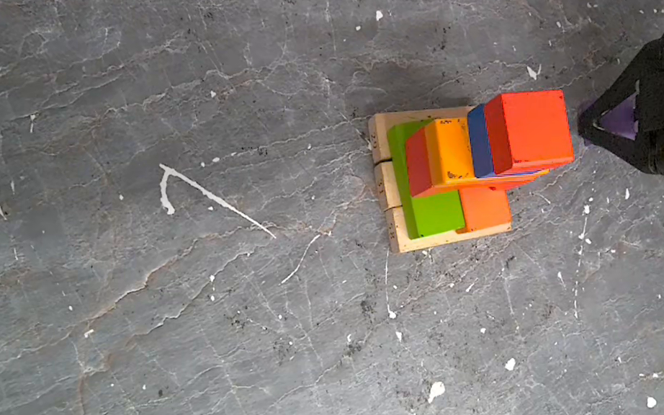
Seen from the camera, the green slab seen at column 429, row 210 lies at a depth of 26.3 cm.
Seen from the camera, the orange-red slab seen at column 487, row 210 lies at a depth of 27.0 cm.
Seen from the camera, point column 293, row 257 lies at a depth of 27.3 cm.
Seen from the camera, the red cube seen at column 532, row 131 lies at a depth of 19.8 cm.
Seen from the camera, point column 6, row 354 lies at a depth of 23.9 cm.
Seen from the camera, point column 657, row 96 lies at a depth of 23.7 cm.
